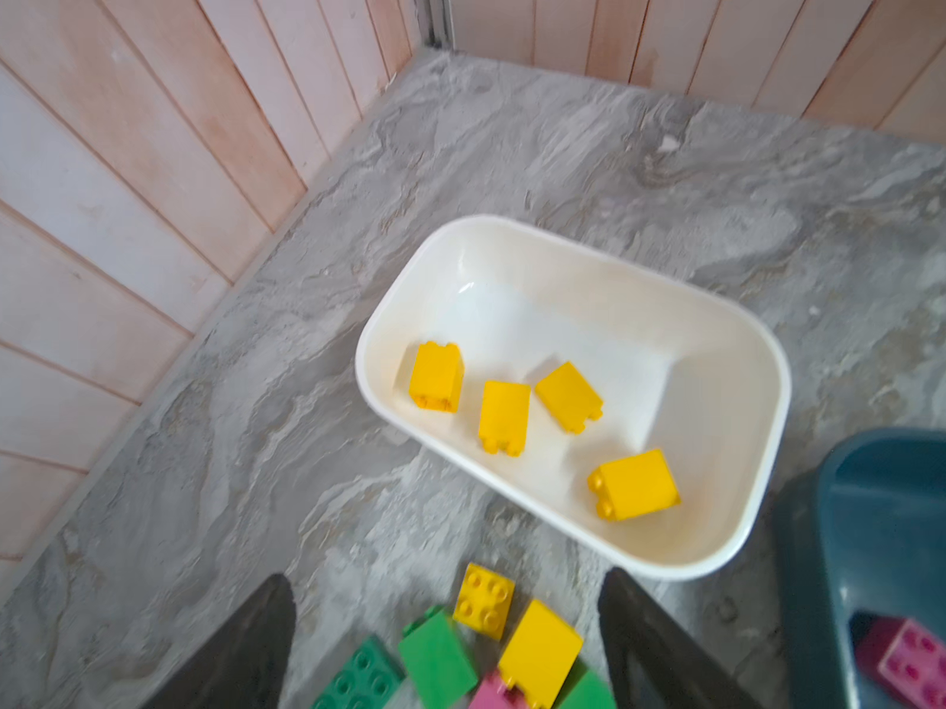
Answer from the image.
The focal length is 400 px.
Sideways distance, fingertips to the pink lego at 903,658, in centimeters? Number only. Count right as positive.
23.6
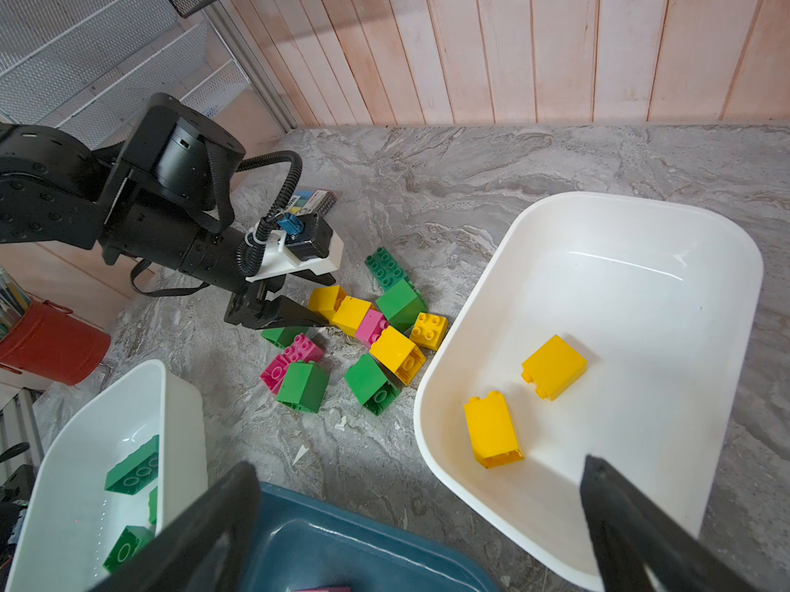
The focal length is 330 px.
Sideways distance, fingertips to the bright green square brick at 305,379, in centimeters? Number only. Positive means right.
-10.8
